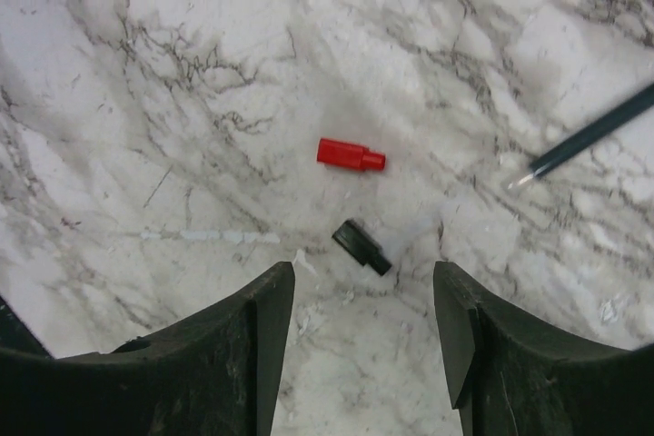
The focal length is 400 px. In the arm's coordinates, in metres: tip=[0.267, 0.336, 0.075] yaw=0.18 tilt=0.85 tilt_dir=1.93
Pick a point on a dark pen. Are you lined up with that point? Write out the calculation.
Dark pen: at (631, 109)
Where the gripper would land if lowered straight down: (390, 250)
Error right in the picture ≈ 0.113 m
Error up in the picture ≈ 0.067 m
Picture right, in the arm's axes = (cos(yaw), sin(yaw)) = (cos(0.18), sin(0.18)) = (0.984, 0.179)
Picture up, in the arm's axes = (-sin(yaw), cos(yaw)) = (-0.179, 0.984)
Move = error right × picture right + error up × picture up = 0.113 × (0.984, 0.179) + 0.067 × (-0.179, 0.984) = (0.099, 0.086) m
Goal = tip + move = (0.267, 0.336) + (0.099, 0.086) = (0.366, 0.422) m
Length of the move = √(0.099² + 0.086²) = 0.131 m
Lined up (within 0.02 m)? 0.131 ≥ 0.02, so no
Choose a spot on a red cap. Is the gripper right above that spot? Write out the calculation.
Red cap: at (351, 153)
Where the gripper would land if lowered straight down: (390, 250)
Error right in the picture ≈ -0.018 m
Error up in the picture ≈ 0.049 m
Picture right, in the arm's axes = (cos(yaw), sin(yaw)) = (cos(0.18), sin(0.18)) = (0.984, 0.179)
Picture up, in the arm's axes = (-sin(yaw), cos(yaw)) = (-0.179, 0.984)
Move = error right × picture right + error up × picture up = -0.018 × (0.984, 0.179) + 0.049 × (-0.179, 0.984) = (-0.026, 0.045) m
Goal = tip + move = (0.267, 0.336) + (-0.026, 0.045) = (0.241, 0.381) m
Length of the move = √((-0.026)² + 0.045²) = 0.052 m
Lined up (within 0.02 m)? 0.052 ≥ 0.02, so no
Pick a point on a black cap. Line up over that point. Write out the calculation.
Black cap: at (361, 246)
Where the gripper would land if lowered straight down: (390, 250)
Error right in the picture ≈ -0.014 m
Error up in the picture ≈ 0.003 m
Picture right, in the arm's axes = (cos(yaw), sin(yaw)) = (cos(0.18), sin(0.18)) = (0.984, 0.179)
Picture up, in the arm's axes = (-sin(yaw), cos(yaw)) = (-0.179, 0.984)
Move = error right × picture right + error up × picture up = -0.014 × (0.984, 0.179) + 0.003 × (-0.179, 0.984) = (-0.014, 0.000) m
Goal = tip + move = (0.267, 0.336) + (-0.014, 0.000) = (0.253, 0.336) m
Length of the move = √((-0.014)² + 0.000²) = 0.014 m
Lined up before moving (within 0.02 m)? 0.014 < 0.02, so yes
